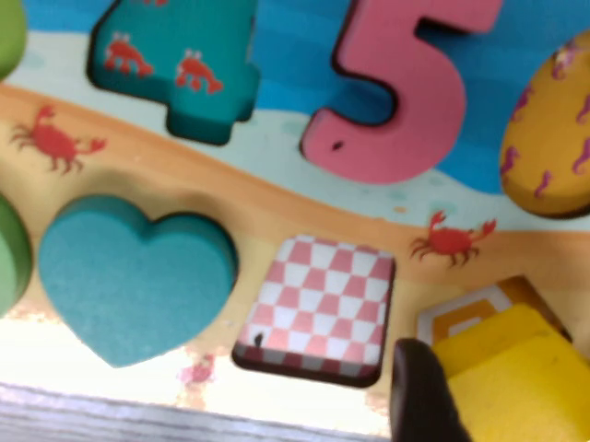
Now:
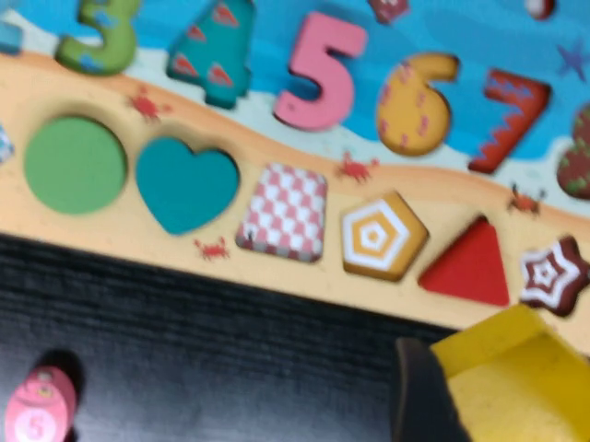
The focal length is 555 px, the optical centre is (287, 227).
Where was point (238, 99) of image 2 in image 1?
[234, 126]
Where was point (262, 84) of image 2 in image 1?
[280, 94]
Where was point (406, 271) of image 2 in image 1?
hidden
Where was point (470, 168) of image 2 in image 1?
out of view
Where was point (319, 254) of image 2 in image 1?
[374, 364]
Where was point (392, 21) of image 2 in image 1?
out of view
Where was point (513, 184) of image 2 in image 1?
out of view
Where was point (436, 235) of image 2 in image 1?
[579, 339]
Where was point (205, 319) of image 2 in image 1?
out of view
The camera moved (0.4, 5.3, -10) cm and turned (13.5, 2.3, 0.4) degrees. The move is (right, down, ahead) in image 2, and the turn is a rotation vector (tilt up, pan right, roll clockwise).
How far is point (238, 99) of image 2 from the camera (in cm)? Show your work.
Same point in image 1: (234, 126)
Lens distortion: small
Corrected for the turn = (234, 126) rotated by (-13.5, -2.3, -0.4) degrees = (212, 258)
Parallax in y = 258 - 99 = 159 px
Pixels from centre = 258 - 227 = 31 px
Depth = (focal length · move down - pixels from centre · move ahead) / parallax = (555 · 5.3 - 31 · (-10)) / 159 = (2941.5 - (-310)) / 159 = 3251.5 / 159 = 20.4 cm
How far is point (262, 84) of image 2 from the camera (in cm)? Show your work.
Same point in image 1: (280, 94)
Lens distortion: small
Corrected for the turn = (280, 94) rotated by (-13.5, -2.3, -0.4) degrees = (258, 227)
Parallax in y = 227 - 84 = 143 px
Pixels from centre = 227 - 227 = 0 px
Depth = (focal length · move down - pixels from centre · move ahead) / parallax = (555 · 5.3 - 0 · (-10)) / 143 = (2941.5 - 0) / 143 = 2941.5 / 143 = 20.6 cm
